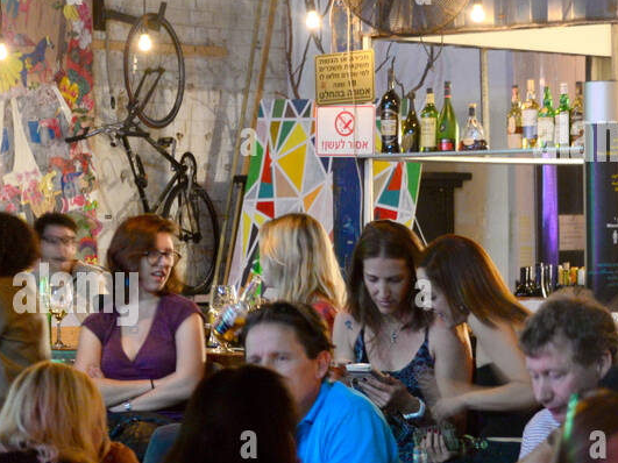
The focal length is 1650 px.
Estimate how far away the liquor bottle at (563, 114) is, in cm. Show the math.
Endpoints: (562, 83), (562, 153)
True span ≈ 36.9 cm
Apparent span = 153 - 83 = 70 px
Distance = focal length * true span / apparent span = 1650 * 36.9 / 70 = 869.8 cm
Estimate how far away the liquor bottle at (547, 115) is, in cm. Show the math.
Endpoints: (545, 79), (545, 151)
True span ≈ 37.8 cm
Apparent span = 151 - 79 = 72 px
Distance = focal length * true span / apparent span = 1650 * 37.8 / 72 = 866.2 cm
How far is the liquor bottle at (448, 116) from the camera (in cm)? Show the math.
Endpoints: (448, 81), (448, 151)
True span ≈ 40.1 cm
Apparent span = 151 - 81 = 70 px
Distance = focal length * true span / apparent span = 1650 * 40.1 / 70 = 945.2 cm
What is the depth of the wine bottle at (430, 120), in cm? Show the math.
Endpoints: (429, 88), (428, 151)
True span ≈ 35.9 cm
Apparent span = sqrt((429 - 428)^2 + (151 - 88)^2) = 63 px
Distance = focal length * true span / apparent span = 1650 * 35.9 / 63 = 940.2 cm
